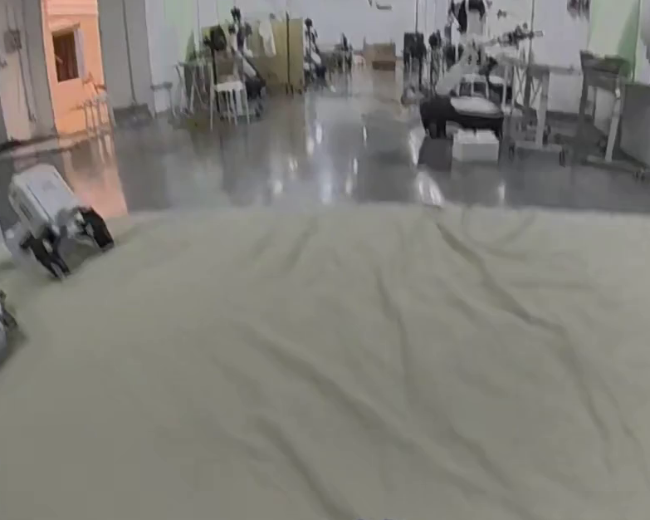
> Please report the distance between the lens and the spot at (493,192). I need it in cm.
Approximately 264.8 centimeters.
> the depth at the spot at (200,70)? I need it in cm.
Approximately 587.4 centimeters.
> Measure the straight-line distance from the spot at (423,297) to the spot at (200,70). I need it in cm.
Approximately 614.4 centimeters.
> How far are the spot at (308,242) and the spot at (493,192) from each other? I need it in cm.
Approximately 216.5 centimeters.
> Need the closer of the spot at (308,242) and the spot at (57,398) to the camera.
The spot at (57,398).
